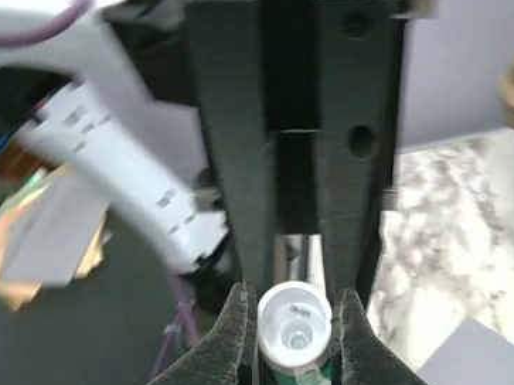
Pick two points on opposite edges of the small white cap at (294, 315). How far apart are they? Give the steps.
Actual size ~ 2.0 cm
Edges: (294, 280), (294, 368)
Apparent size = 368 - 280 = 88 px
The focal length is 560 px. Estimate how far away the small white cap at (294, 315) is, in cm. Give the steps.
Depth = focal length * actual size / apparent size = 560 * 2.0 / 88 = 12.7 cm
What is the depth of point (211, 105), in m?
0.159
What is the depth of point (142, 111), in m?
0.805
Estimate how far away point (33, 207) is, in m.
0.924
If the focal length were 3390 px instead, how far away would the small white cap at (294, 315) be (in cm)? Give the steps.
Depth = focal length * actual size / apparent size = 3390 * 2.0 / 88 = 77.0 cm
